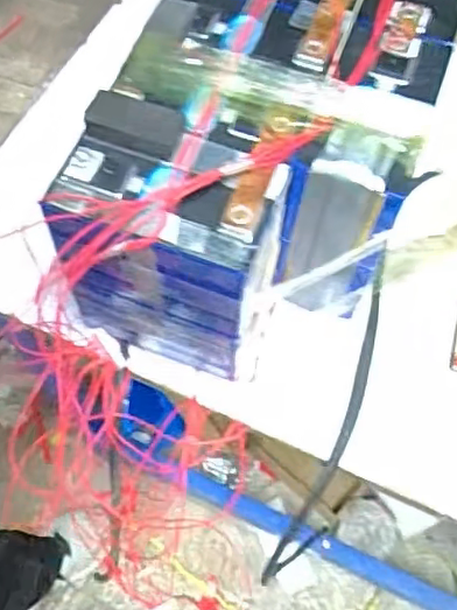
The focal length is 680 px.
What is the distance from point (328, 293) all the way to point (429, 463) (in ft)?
0.523

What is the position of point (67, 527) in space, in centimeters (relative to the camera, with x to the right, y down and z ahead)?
(-29.3, 39.7, 123.9)

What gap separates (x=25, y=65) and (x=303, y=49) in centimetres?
150.4

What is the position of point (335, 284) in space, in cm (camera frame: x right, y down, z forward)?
(8.6, -1.9, 56.7)

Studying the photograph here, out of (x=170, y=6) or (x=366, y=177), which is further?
(x=170, y=6)

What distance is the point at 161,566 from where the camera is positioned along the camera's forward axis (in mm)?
1230

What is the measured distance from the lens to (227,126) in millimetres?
486

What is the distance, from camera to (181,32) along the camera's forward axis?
0.519 metres

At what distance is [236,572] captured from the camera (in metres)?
1.237

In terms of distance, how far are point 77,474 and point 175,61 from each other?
94.5cm

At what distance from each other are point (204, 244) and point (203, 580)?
36.75 inches

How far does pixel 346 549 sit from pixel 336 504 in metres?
0.123

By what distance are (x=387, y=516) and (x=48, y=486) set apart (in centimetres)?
60.2

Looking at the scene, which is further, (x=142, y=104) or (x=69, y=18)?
(x=69, y=18)

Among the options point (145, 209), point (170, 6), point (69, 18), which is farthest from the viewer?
point (69, 18)

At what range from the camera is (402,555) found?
119.7 cm

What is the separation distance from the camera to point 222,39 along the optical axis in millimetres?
529

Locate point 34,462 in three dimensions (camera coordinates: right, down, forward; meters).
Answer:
(-0.363, 0.290, 1.268)

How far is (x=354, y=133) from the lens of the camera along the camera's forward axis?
47.4 centimetres

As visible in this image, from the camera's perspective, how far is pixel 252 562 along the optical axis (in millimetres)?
1237

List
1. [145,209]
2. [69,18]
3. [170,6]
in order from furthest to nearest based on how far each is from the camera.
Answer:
1. [69,18]
2. [170,6]
3. [145,209]

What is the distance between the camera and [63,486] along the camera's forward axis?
4.157ft
